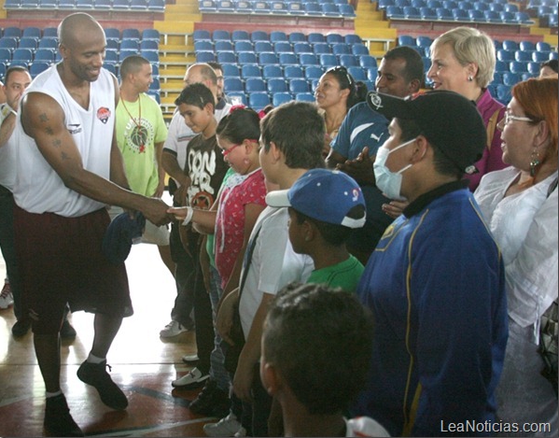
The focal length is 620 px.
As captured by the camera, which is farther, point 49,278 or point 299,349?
point 49,278

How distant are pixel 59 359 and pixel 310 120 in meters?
1.64

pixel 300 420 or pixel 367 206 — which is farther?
pixel 367 206

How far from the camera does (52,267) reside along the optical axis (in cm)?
276

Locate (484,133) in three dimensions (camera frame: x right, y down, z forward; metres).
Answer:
(0.49, -0.20, 1.47)

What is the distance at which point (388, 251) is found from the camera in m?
1.48

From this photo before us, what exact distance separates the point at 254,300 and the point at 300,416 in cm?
74

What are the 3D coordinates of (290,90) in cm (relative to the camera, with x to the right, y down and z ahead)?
(21, -236, 1129)

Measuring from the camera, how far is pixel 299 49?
12.9 meters

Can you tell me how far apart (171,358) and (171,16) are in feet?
37.4

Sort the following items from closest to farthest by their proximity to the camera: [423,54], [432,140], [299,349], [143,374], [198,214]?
[299,349] < [432,140] < [198,214] < [143,374] < [423,54]

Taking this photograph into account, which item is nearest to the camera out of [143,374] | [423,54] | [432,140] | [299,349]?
[299,349]

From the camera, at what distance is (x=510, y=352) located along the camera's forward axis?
176 centimetres

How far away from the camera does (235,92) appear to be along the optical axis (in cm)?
1081

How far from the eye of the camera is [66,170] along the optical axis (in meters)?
2.63

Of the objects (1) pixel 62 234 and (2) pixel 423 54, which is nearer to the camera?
(1) pixel 62 234

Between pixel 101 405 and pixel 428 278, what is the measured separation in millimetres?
2155

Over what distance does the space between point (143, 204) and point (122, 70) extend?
1830 millimetres

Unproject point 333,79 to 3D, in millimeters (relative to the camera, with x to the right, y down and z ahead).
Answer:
(292, -751, 3329)

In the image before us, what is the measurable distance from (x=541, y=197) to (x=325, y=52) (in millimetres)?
11732

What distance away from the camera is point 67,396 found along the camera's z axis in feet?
10.0

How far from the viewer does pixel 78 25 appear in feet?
8.71

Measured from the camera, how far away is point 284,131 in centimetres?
196
